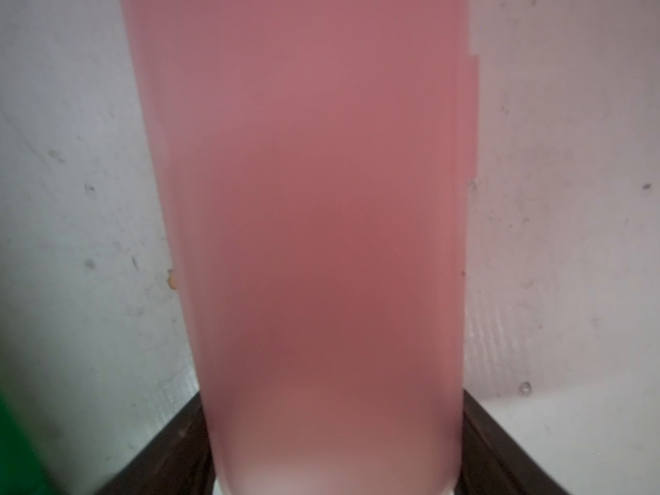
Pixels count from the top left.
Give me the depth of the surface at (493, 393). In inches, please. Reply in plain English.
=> The distance from the camera to the surface at (493, 393) is 3.9 in.
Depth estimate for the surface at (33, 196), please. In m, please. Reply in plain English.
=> Seen from the camera, the surface at (33, 196) lies at a depth of 0.084 m.
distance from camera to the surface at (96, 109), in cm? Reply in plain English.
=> Seen from the camera, the surface at (96, 109) lies at a depth of 7.9 cm.
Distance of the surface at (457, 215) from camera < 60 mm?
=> No.
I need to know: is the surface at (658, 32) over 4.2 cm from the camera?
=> Yes.
